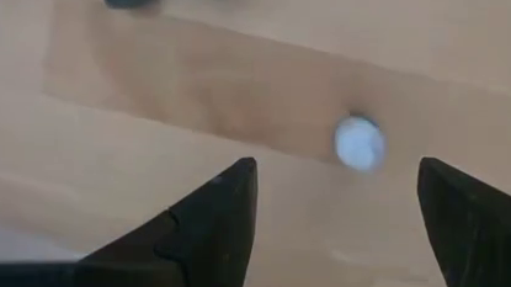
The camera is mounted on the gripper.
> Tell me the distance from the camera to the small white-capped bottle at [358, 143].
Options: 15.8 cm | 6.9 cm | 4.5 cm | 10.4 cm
15.8 cm
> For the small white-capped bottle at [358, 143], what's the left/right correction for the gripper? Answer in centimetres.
right: 0.9 cm
